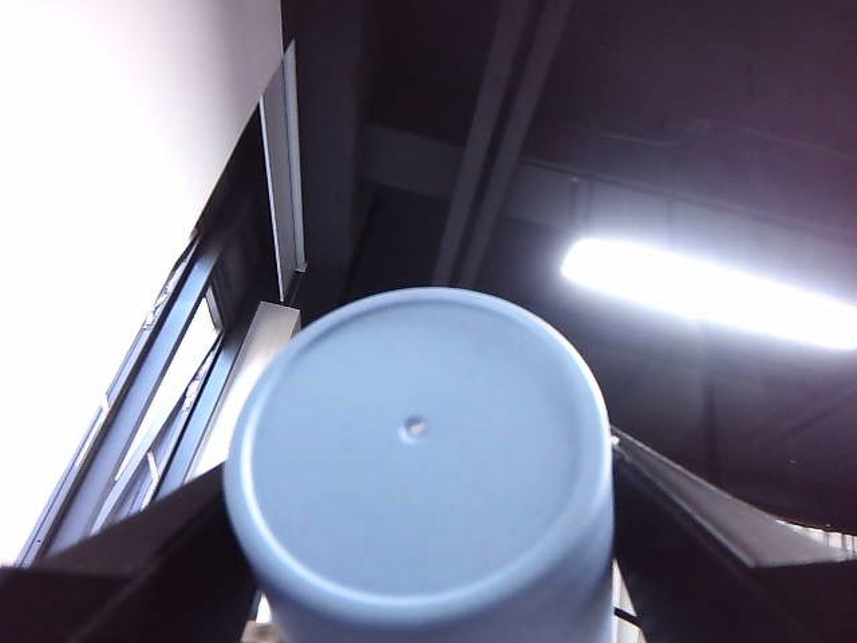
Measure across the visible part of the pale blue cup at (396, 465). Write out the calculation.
Real size ≈ 5.8 cm
Endpoints: (224, 465), (612, 465)
Size in the image = 612 - 224 = 388 px
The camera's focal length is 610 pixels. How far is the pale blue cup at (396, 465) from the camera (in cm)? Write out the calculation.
Distance from the camera = focal length × real size / size in the image = 610 × 5.8 / 388 = 9.1 cm
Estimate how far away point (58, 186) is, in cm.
101.2
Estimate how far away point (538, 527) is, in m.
0.081
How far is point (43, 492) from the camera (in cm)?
133.6
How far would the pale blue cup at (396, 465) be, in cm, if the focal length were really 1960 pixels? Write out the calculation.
Distance from the camera = focal length × real size / size in the image = 1960 × 5.8 / 388 = 29.3 cm
